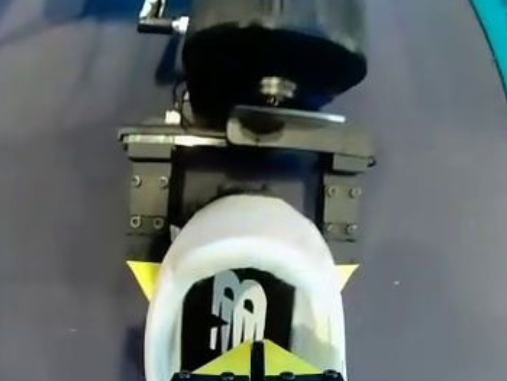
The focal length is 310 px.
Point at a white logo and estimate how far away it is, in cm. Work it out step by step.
Location: (241, 302)
Opposite edges: (211, 311), (266, 314)
Apparent size = sqrt((266 - 211)**2 + (314 - 311)**2) = 55 px
Real size ~ 2.8 cm
Depth = focal length * real size / apparent size = 310 * 2.8 / 55 = 15.8 cm
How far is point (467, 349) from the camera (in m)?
0.212
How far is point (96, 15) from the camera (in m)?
0.190
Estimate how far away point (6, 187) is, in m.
0.180
